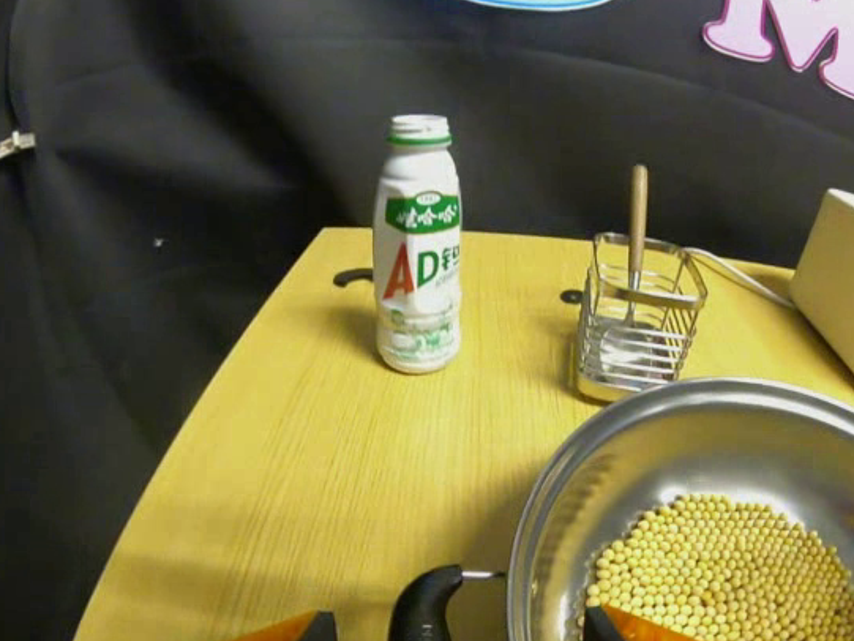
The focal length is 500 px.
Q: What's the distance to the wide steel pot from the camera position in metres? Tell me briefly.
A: That's 0.258 meters.
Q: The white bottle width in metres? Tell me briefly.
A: That'd be about 0.056 meters.
